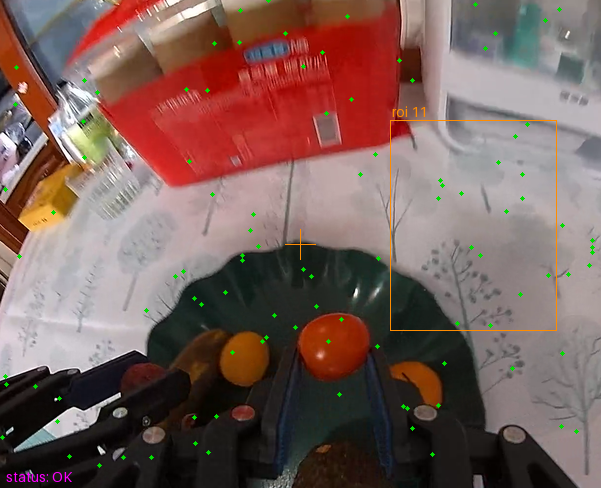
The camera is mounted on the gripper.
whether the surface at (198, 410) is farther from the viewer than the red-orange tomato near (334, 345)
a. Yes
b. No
a.
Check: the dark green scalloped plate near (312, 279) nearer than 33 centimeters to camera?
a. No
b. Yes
b.
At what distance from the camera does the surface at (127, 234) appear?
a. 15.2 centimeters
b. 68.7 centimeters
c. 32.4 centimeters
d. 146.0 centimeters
c.
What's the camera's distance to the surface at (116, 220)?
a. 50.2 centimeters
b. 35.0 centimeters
b.
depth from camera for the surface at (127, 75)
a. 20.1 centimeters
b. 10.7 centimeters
a.
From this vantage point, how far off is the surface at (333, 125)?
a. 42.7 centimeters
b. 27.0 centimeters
b.
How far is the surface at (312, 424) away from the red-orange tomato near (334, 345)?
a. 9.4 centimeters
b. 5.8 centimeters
a.
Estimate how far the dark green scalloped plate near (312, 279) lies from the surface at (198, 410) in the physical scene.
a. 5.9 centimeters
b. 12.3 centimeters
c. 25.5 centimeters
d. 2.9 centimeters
b.
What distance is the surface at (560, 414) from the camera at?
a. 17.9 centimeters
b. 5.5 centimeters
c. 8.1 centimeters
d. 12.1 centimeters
d.
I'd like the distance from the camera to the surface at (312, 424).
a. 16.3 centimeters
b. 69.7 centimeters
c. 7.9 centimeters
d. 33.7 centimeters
a.
